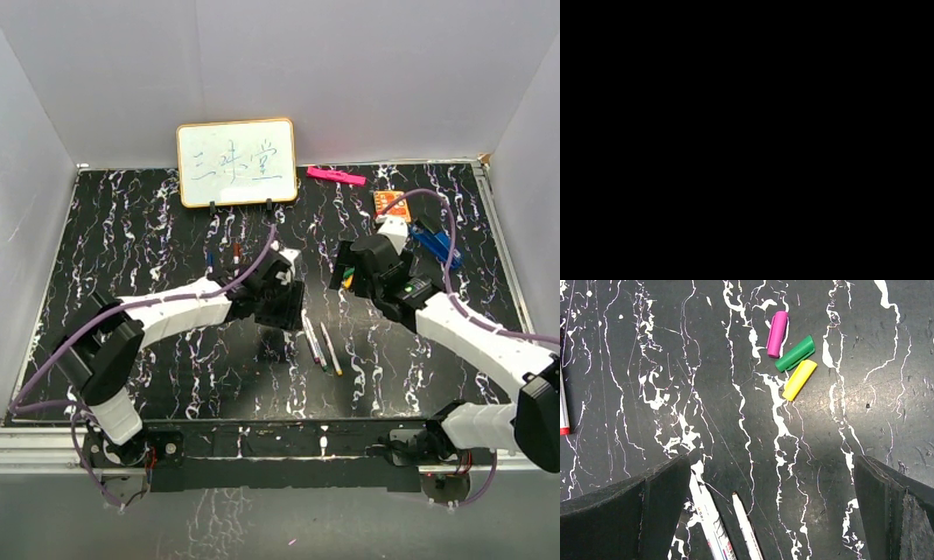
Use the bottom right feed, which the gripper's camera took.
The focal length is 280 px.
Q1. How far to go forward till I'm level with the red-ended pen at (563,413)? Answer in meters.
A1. 0.129

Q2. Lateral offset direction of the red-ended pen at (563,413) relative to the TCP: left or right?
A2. left

